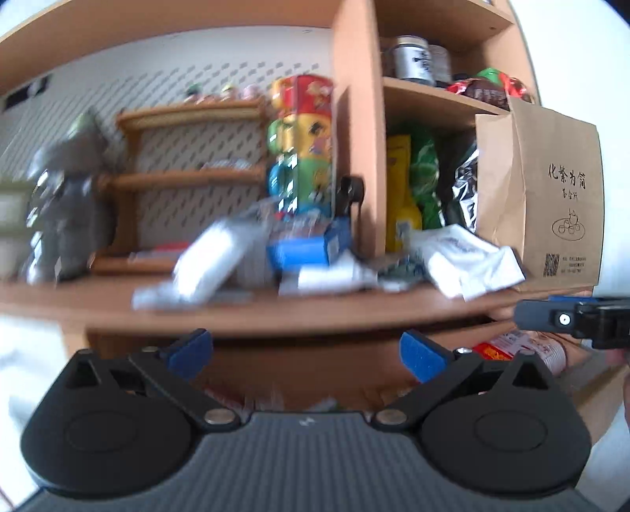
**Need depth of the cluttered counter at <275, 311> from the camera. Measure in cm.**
Roughly 27.5 cm.

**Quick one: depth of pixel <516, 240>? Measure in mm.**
I'd say 314 mm.

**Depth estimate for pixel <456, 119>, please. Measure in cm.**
44.7 cm, roughly.

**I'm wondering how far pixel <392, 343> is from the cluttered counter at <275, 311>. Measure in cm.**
Roughly 25.6 cm.

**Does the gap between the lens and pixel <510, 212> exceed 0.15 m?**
yes

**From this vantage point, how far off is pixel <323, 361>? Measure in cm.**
I'd say 43.3 cm.

